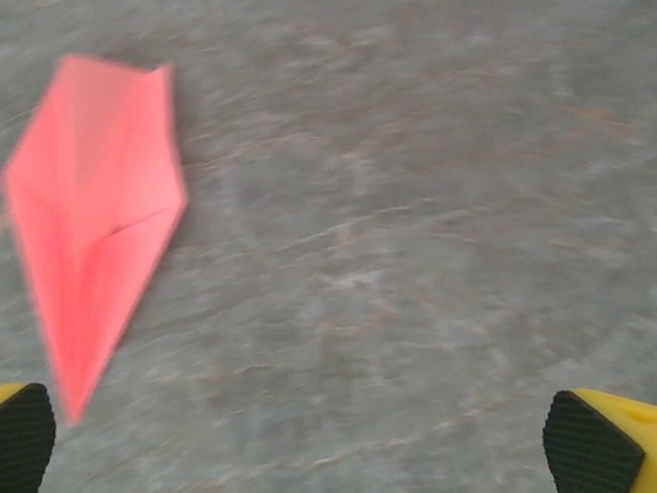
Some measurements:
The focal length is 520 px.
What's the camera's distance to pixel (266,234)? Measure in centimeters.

roughly 29.7 cm

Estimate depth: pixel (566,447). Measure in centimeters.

roughly 9.2 cm

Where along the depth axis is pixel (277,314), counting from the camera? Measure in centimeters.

roughly 29.0 cm

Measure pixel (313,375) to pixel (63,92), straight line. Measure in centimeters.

roughly 21.1 cm

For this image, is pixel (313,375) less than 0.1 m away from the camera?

no

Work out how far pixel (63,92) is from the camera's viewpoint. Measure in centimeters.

roughly 27.4 cm

